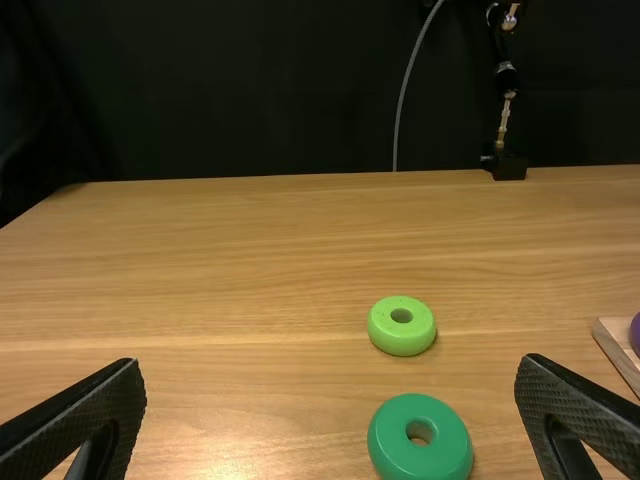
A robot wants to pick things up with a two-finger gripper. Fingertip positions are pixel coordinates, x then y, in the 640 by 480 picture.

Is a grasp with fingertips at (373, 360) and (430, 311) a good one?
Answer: Yes

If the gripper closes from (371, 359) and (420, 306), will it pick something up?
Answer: Yes

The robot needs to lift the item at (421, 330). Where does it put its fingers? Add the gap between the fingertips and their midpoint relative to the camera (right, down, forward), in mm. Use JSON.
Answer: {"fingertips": [[354, 325], [448, 337]], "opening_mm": 72, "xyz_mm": [60, 73, 306]}

